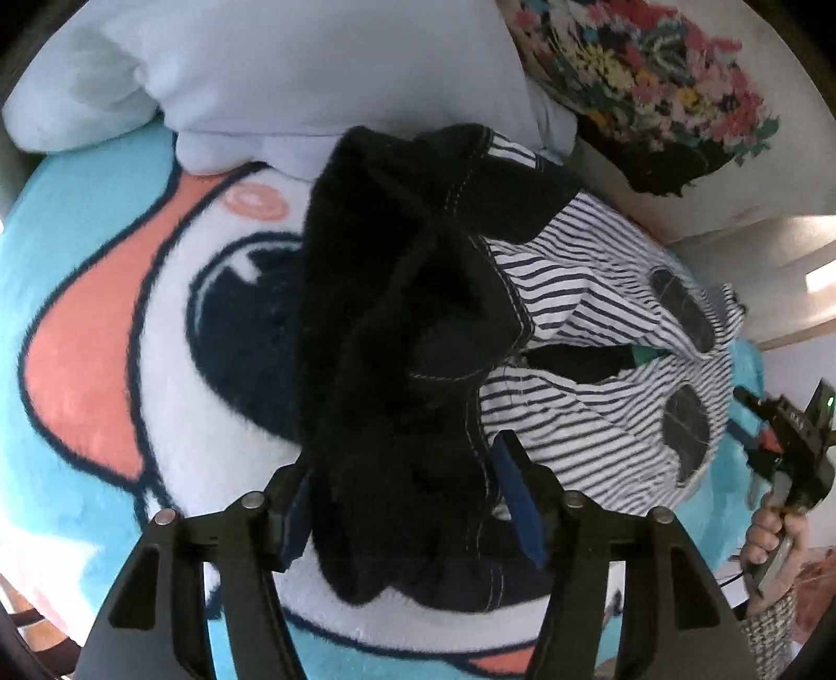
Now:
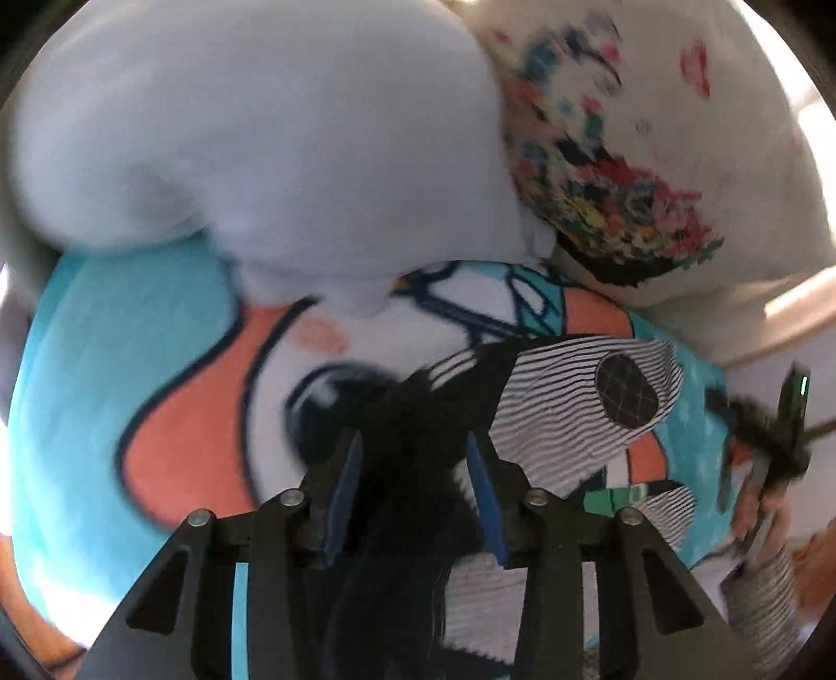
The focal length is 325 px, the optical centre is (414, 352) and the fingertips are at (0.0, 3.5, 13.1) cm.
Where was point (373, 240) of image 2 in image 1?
[323, 82]
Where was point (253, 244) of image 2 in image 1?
[188, 101]
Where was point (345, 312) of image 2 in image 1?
[288, 177]
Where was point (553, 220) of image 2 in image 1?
[569, 96]
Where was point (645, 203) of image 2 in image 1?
[677, 53]
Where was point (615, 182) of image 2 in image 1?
[635, 23]
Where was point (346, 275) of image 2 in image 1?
[291, 131]
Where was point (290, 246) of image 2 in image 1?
[227, 97]
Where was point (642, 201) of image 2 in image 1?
[674, 50]
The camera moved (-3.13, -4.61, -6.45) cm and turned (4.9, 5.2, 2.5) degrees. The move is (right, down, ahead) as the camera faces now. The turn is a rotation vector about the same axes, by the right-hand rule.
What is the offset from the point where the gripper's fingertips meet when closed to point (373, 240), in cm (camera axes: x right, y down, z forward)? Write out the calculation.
In image 1: (323, 82)
Lens distortion: too large to triangulate
Depth by eye ≈ 16.2 cm
Right of the camera ≈ -2.1 cm
Down from the camera ≈ -5.8 cm
Offset = (right, down, depth) - fingertips = (-2.1, -5.8, 16.2) - (0.0, 3.5, 13.1) = (-2.1, -9.3, 3.1) cm
Would closing now pinch that exact spot? no
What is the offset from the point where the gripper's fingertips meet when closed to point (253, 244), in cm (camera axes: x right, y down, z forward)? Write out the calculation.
In image 1: (188, 101)
Lens distortion: too large to triangulate
Depth by eye ≈ 14.8 cm
Right of the camera ≈ -8.4 cm
Down from the camera ≈ -5.6 cm
Offset = (right, down, depth) - fingertips = (-8.4, -5.6, 14.8) - (0.0, 3.5, 13.1) = (-8.4, -9.1, 1.7) cm
Would closing now pinch that exact spot? no
